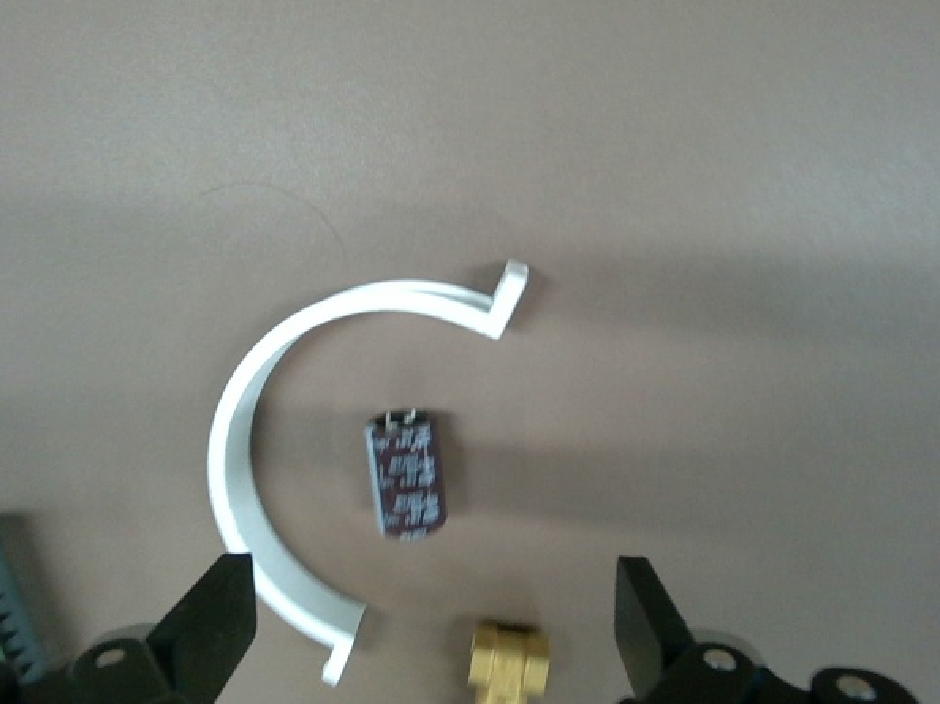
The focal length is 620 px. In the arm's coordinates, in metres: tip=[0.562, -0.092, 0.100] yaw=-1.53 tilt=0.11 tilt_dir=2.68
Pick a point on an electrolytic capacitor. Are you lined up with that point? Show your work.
Electrolytic capacitor: pixel (405, 475)
Going straight down, the gripper lands at: (463, 454)
Offset right in the picture ≈ -0.021 m
Offset up in the picture ≈ 0.001 m
Picture right, in the arm's axes = (cos(yaw), sin(yaw)) = (cos(-1.53), sin(-1.53)) = (0.041, -0.999)
Picture up, in the arm's axes = (-sin(yaw), cos(yaw)) = (0.999, 0.041)
Move = offset right · picture right + offset up · picture up = -0.021 · (0.041, -0.999) + 0.001 · (0.999, 0.041) = (0.000, 0.021) m
New position = tip + move = (0.562, -0.092) + (0.000, 0.021) = (0.562, -0.071) m
Length of the move = √(0.000² + 0.021²) = 0.021 m
Lined up (within 0.02 m)? 0.021 ≥ 0.02, so no
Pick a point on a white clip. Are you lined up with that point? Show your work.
White clip: pixel (235, 470)
Going straight down, the gripper lands at: (463, 454)
Offset right in the picture ≈ -0.096 m
Offset up in the picture ≈ -0.002 m
Picture right, in the arm's axes = (cos(yaw), sin(yaw)) = (cos(-1.53), sin(-1.53)) = (0.041, -0.999)
Picture up, in the arm's axes = (-sin(yaw), cos(yaw)) = (0.999, 0.041)
Move = offset right · picture right + offset up · picture up = -0.096 · (0.041, -0.999) + (-0.002) · (0.999, 0.041) = (-0.006, 0.096) m
New position = tip + move = (0.562, -0.092) + (-0.006, 0.096) = (0.556, 0.004) m
Length of the move = √((-0.006)² + 0.096²) = 0.096 m
Lined up (within 0.02 m)? 0.096 ≥ 0.02, so no
